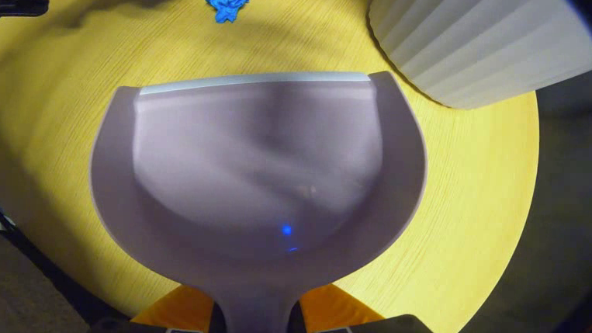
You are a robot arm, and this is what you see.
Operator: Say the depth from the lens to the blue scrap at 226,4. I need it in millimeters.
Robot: 201 mm
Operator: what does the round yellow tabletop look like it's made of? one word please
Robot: wood
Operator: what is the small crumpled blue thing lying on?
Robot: the yellow table
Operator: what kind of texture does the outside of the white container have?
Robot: it has ridges running along its side.
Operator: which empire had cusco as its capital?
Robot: cusco was the capital of the inca empire.
